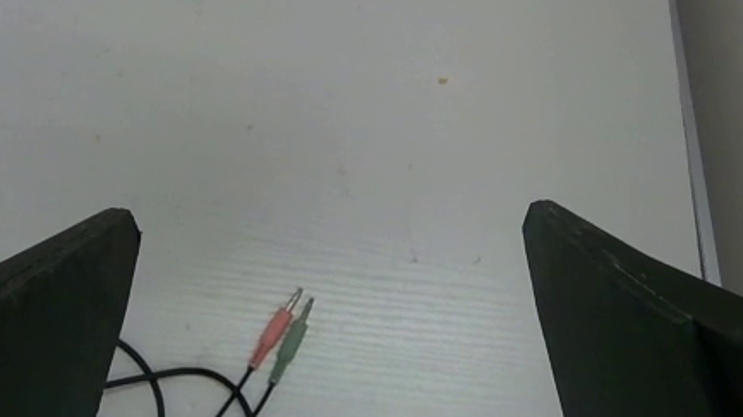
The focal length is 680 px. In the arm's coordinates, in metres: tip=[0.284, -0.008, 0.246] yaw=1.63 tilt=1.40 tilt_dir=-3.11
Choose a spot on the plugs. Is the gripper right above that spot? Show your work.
Plugs: pixel (289, 340)
Going straight down, the gripper lands at: (279, 390)
Gap right in the image ≈ 0.004 m
Gap up in the image ≈ 0.024 m
Image right, in the arm's axes = (cos(yaw), sin(yaw)) = (cos(1.63), sin(1.63)) = (-0.059, 0.998)
Image up, in the arm's axes = (-sin(yaw), cos(yaw)) = (-0.998, -0.059)
Move = gap right × image right + gap up × image up = 0.004 × (-0.059, 0.998) + 0.024 × (-0.998, -0.059) = (-0.024, 0.003) m
Target = tip + move = (0.284, -0.008) + (-0.024, 0.003) = (0.260, -0.005) m
Length of the move = √((-0.024)² + 0.003²) = 0.024 m
Lined up (within 0.02 m)? 0.024 ≥ 0.02, so no
